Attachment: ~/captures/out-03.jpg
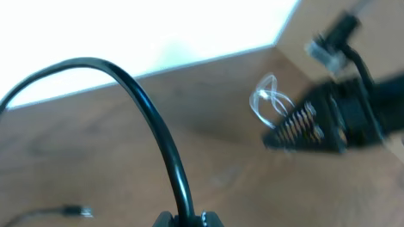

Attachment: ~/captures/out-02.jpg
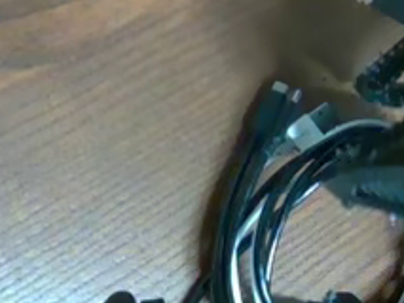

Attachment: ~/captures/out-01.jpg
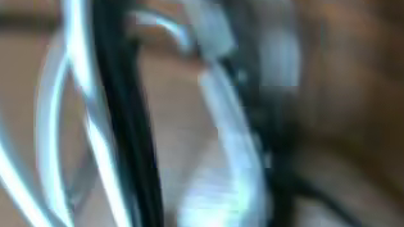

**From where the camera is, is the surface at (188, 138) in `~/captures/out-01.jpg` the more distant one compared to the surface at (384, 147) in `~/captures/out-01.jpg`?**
yes

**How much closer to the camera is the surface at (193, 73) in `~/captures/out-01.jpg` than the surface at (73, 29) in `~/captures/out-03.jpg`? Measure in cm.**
32.6 centimetres

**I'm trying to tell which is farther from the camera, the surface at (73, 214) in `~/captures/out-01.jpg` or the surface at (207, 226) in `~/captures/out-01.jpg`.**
the surface at (73, 214) in `~/captures/out-01.jpg`

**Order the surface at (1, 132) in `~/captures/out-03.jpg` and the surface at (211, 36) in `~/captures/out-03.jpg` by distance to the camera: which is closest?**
the surface at (1, 132) in `~/captures/out-03.jpg`

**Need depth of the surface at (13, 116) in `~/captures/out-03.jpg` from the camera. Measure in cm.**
49.2 centimetres

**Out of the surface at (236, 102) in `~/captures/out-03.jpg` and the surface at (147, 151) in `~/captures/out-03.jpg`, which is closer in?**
the surface at (147, 151) in `~/captures/out-03.jpg`

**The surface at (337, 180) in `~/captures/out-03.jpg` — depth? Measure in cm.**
65.5 centimetres

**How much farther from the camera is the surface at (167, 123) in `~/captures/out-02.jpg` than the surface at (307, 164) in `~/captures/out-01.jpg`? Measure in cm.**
12.8 centimetres

